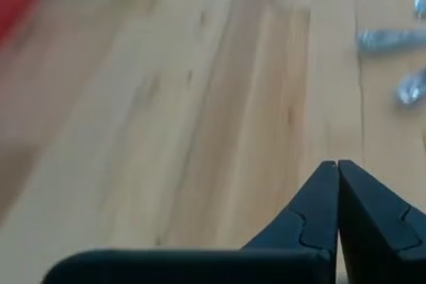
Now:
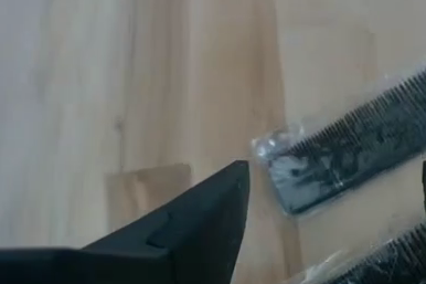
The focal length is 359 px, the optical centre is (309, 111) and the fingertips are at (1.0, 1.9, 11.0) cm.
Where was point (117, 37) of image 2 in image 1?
[173, 167]
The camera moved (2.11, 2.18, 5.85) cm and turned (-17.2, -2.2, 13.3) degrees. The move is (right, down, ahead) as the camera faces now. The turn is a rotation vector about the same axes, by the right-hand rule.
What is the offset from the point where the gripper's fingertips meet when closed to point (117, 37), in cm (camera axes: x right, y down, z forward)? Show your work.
Same point in image 1: (173, 167)
Lens distortion: small
With the camera's turn undone = (173, 167) rotated by (17.2, 2.2, -13.3) degrees = (194, 87)
Disparity in x = 194 - 117 = 77 px
Pixels from centre = 194 - 309 = -115 px
Depth = (focal length × move right - pixels from centre × move ahead) / disparity = (359 × 2.11 - (-115) × 5.85) / 77 = (757.49 - (-672.75)) / 77 = 1430.24 / 77 = 18.6 cm
Right of the camera = (x - centre x) × depth / focal length = (117 - 309) × 18.6 / 359 = -9.9 cm
Down from the camera = (y - centre y) × depth / focal length = (37 - 111) × 18.6 / 359 = -3.8 cm
Offset = (right, down, depth) - fingertips = (-9.9, -3.8, 18.6) - (1.0, 1.9, 11.0) = (-10.9, -5.7, 7.6) cm
Would closing now pinch that exact spot? no
